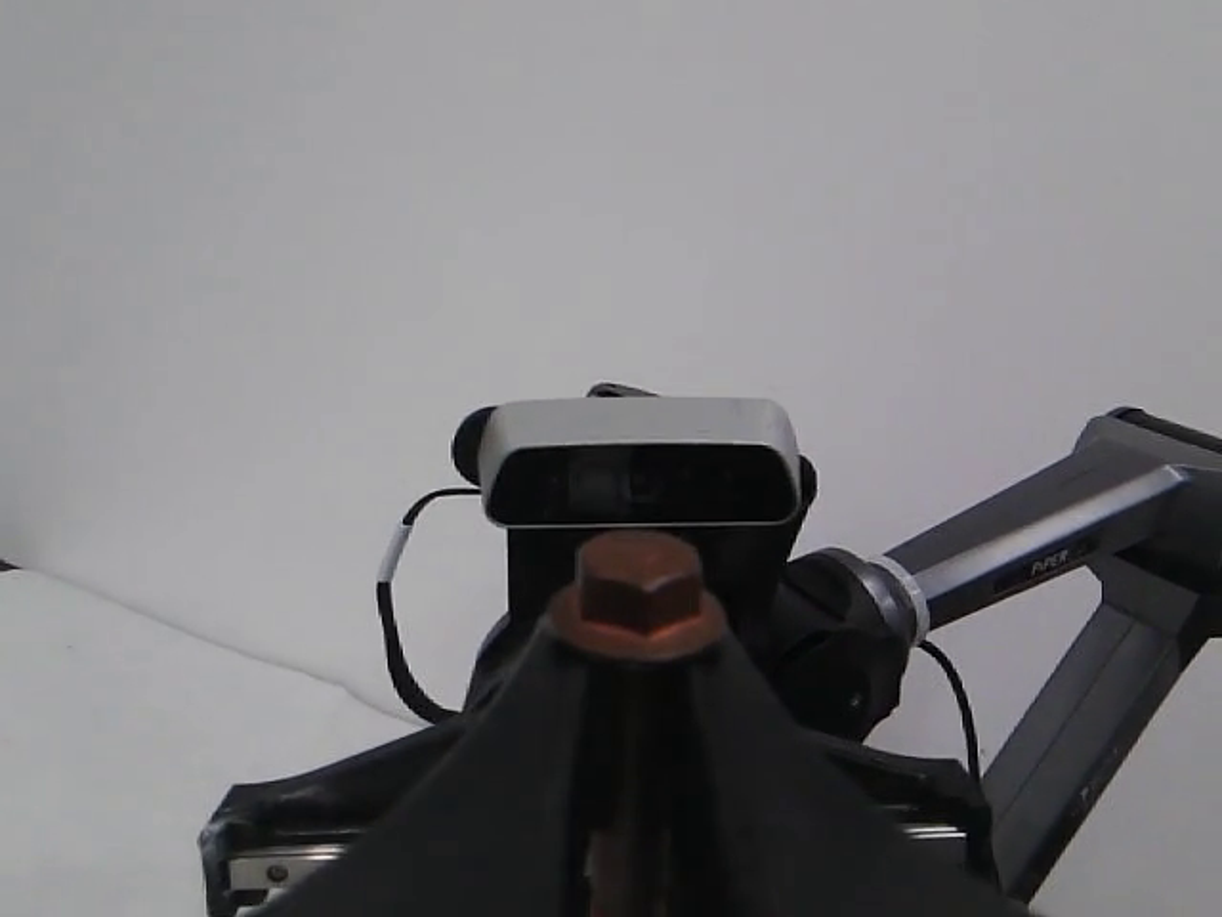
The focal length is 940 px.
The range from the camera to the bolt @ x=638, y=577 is 10.0 cm.
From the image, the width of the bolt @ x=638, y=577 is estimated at 1.4 cm.
